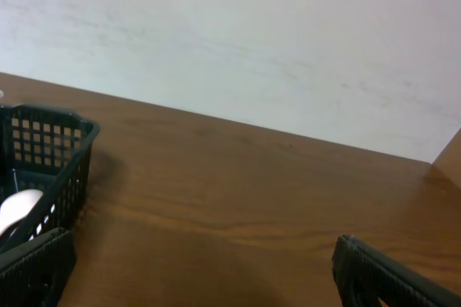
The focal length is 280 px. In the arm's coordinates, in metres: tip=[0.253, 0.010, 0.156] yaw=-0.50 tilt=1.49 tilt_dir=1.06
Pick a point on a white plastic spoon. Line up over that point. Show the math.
White plastic spoon: at (17, 205)
Spot straight below the gripper: below the picture
Gap right in the picture ≈ -0.174 m
Gap up in the picture ≈ 0.154 m
Picture right, in the arm's axes = (cos(yaw), sin(yaw)) = (cos(-0.50), sin(-0.50)) = (0.878, -0.479)
Picture up, in the arm's axes = (-sin(yaw), cos(yaw)) = (0.479, 0.878)
Move = gap right × picture right + gap up × picture up = -0.174 × (0.878, -0.479) + 0.154 × (0.479, 0.878) = (-0.079, 0.219) m
Goal = tip + move = (0.253, 0.010) + (-0.079, 0.219) = (0.174, 0.229) m
Length of the move = √((-0.079)² + 0.219²) = 0.233 m
Lined up already (within 0.02 m)? 0.233 ≥ 0.02, so no
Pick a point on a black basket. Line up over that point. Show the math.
Black basket: at (13, 149)
Spot straight below the gripper: below the picture
Gap right in the picture ≈ -0.215 m
Gap up in the picture ≈ 0.224 m
Picture right, in the arm's axes = (cos(yaw), sin(yaw)) = (cos(-0.50), sin(-0.50)) = (0.878, -0.479)
Picture up, in the arm's axes = (-sin(yaw), cos(yaw)) = (0.479, 0.878)
Move = gap right × picture right + gap up × picture up = -0.215 × (0.878, -0.479) + 0.224 × (0.479, 0.878) = (-0.081, 0.300) m
Goal = tip + move = (0.253, 0.010) + (-0.081, 0.300) = (0.172, 0.310) m
Length of the move = √((-0.081)² + 0.300²) = 0.311 m
Lined up already (within 0.02 m)? 0.311 ≥ 0.02, so no
